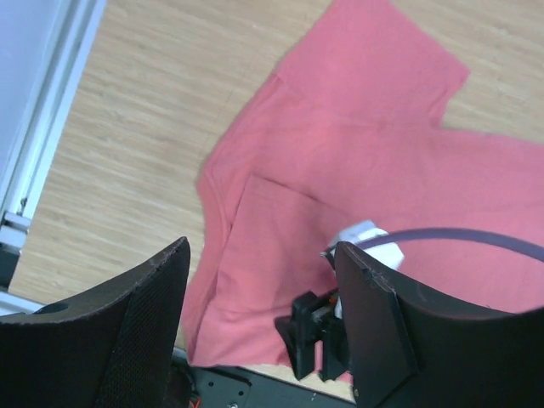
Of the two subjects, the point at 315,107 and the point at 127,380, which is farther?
the point at 315,107

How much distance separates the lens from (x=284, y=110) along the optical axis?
422 millimetres

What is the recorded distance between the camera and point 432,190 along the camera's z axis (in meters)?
0.436

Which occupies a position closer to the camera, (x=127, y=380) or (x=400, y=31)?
(x=127, y=380)

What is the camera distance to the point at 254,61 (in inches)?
16.49

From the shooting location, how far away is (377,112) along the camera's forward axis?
1.407ft

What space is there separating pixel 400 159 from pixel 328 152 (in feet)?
0.314

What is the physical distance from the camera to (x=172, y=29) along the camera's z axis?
0.412 metres

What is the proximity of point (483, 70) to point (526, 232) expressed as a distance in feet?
0.734

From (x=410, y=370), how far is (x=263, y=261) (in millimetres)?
359

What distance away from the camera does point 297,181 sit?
42.6 cm

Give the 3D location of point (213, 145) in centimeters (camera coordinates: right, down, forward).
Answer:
(-7.4, -7.5, 41.9)

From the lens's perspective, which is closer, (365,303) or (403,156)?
(365,303)

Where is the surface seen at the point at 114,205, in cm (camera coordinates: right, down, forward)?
(-19.8, -0.1, 41.5)

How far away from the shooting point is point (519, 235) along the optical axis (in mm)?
445

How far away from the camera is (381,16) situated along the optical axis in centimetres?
42.6

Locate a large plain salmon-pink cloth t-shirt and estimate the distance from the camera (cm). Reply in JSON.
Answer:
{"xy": [358, 127], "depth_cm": 42.8}

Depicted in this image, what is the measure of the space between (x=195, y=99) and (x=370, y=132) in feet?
0.739
